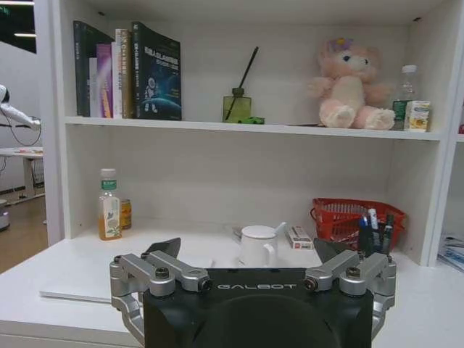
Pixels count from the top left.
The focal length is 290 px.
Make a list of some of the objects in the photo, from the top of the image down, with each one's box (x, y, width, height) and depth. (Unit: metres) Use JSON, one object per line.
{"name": "book", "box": [73, 21, 40, 96], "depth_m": 0.786}
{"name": "book", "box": [132, 22, 49, 98], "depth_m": 0.826}
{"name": "book", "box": [120, 29, 13, 89], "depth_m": 0.752}
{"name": "book", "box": [112, 29, 11, 90], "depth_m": 0.749}
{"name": "pink teddy bear", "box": [310, 39, 84, 91], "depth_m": 0.795}
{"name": "book", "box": [96, 44, 16, 74], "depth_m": 0.794}
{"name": "green reed diffuser", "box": [223, 46, 41, 78], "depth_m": 0.907}
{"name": "book", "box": [89, 58, 12, 59], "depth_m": 0.817}
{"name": "clear water bottle", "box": [392, 65, 26, 65], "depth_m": 0.764}
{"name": "green toy car", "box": [237, 117, 28, 8], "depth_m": 0.803}
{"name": "red plastic basket", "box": [310, 198, 96, 51], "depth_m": 0.800}
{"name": "orange can", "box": [120, 199, 12, 31], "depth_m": 0.886}
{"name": "black marker pen", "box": [368, 208, 13, 44], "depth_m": 0.740}
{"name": "black marker pen", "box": [382, 215, 12, 40], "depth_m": 0.705}
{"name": "black marker pen", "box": [358, 216, 11, 38], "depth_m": 0.698}
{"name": "white mug", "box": [239, 225, 39, 43], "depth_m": 0.636}

